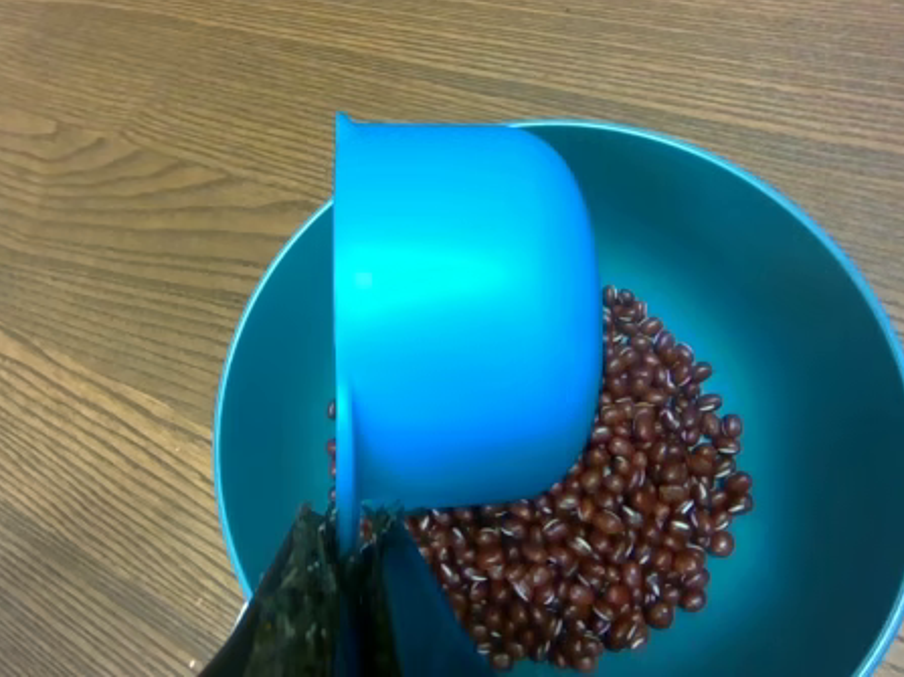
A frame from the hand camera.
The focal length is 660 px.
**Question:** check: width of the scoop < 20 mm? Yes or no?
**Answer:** No.

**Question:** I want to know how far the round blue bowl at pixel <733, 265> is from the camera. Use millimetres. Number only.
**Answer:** 190

